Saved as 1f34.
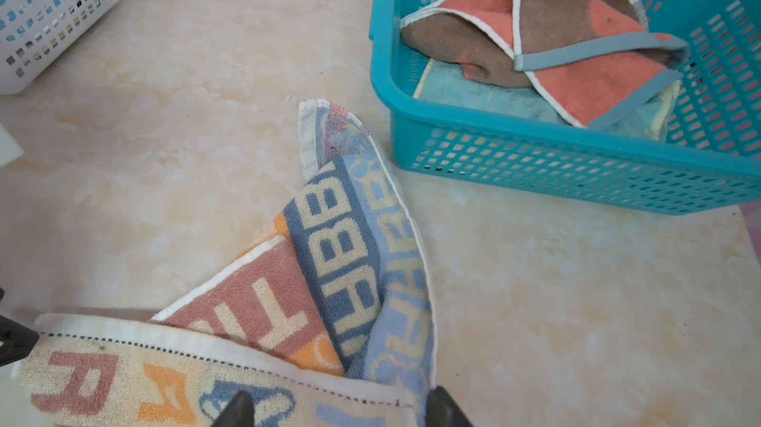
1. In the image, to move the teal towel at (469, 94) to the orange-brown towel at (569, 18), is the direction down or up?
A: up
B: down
A
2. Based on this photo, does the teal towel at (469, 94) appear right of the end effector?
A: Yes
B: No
A
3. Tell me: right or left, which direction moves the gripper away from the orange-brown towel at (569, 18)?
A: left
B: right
A
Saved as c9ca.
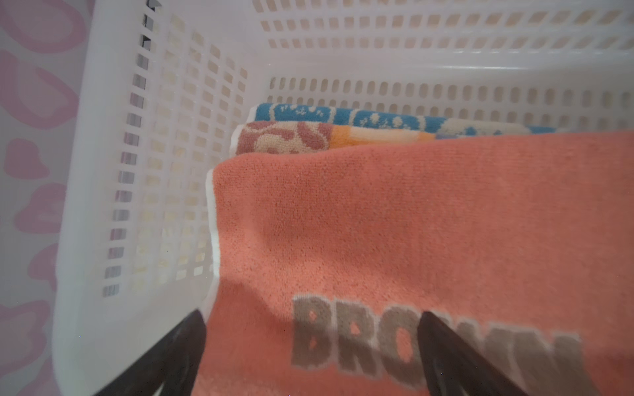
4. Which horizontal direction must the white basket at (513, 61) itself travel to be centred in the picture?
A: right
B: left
B
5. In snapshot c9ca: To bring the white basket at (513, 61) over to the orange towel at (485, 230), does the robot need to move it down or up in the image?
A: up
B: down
B
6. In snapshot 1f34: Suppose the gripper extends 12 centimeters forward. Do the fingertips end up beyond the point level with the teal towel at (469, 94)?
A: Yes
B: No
B
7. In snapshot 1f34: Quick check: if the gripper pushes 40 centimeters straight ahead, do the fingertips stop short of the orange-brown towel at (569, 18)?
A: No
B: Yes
A
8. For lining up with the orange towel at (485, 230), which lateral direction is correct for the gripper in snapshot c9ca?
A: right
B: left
A
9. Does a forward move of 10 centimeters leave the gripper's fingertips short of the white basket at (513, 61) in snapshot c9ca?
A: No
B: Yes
A
